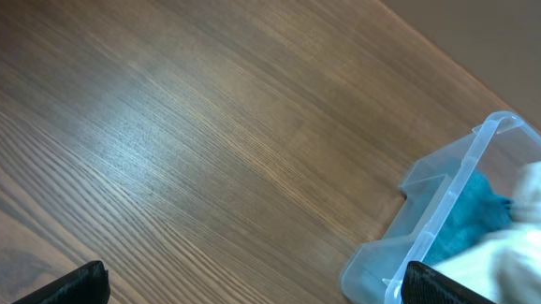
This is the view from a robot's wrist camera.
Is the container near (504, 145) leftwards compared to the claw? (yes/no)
No.

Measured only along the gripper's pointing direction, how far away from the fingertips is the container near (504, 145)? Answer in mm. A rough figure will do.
About 261 millimeters.

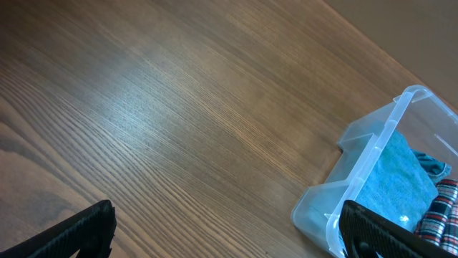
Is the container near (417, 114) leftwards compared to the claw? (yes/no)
No.

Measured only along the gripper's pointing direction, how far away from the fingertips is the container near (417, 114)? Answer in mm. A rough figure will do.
About 264 millimeters.

